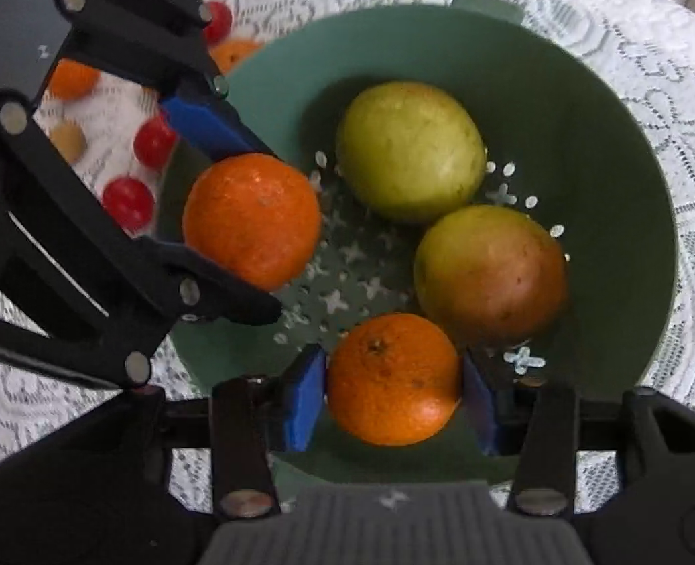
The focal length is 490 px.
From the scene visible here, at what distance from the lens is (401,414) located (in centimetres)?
13.3

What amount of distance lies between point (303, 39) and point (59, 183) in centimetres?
14.1

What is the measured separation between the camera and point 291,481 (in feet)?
0.445

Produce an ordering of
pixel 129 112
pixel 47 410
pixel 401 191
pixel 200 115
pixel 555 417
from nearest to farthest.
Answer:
pixel 555 417 → pixel 200 115 → pixel 401 191 → pixel 47 410 → pixel 129 112

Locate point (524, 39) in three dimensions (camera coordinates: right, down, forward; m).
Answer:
(0.075, -0.104, 0.188)

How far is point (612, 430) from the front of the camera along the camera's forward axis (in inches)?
3.44

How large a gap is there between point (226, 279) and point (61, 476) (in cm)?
8.8

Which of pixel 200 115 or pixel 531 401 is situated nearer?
pixel 531 401

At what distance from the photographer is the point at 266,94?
21.2cm

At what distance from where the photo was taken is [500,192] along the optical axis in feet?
0.824

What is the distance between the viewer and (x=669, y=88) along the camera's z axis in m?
0.266

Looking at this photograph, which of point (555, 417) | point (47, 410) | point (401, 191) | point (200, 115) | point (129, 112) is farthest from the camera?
point (129, 112)

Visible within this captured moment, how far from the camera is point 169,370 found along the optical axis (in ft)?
0.802

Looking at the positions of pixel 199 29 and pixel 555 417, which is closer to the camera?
pixel 555 417

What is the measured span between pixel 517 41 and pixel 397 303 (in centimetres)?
13.4

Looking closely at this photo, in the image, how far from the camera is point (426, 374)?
0.134m

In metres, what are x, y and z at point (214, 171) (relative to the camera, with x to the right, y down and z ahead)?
(-0.044, -0.035, 0.157)

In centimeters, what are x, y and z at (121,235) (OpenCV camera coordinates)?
(-5.3, -1.0, 10.9)

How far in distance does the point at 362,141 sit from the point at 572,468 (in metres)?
0.169

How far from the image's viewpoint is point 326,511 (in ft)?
0.183

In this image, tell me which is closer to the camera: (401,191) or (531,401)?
(531,401)

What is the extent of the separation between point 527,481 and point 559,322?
0.168 m

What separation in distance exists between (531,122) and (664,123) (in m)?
0.125
